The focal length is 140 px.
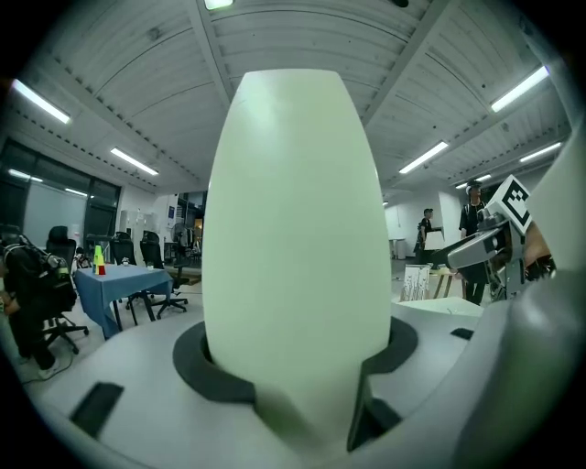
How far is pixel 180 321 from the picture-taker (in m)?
1.299

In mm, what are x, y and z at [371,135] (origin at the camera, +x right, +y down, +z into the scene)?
(1378, -1736, 2028)

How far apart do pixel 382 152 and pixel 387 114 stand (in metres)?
1.077

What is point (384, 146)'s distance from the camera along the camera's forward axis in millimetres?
2270

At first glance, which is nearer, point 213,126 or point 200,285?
point 213,126

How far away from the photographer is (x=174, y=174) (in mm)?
2814

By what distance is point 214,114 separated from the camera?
1.497m

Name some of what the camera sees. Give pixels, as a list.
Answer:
- slab (293, 239)

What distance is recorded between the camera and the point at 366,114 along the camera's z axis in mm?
1563

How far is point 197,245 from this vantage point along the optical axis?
12.132ft

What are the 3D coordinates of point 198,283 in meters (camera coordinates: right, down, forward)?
(-2.356, 1.287, 2.847)

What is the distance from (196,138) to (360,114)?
2.788m

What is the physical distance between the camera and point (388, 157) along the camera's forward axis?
261.5cm

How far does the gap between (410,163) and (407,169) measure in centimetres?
22.0

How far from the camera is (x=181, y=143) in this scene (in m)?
1.925

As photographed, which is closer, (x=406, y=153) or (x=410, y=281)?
(x=410, y=281)

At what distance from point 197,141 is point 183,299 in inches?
109.69
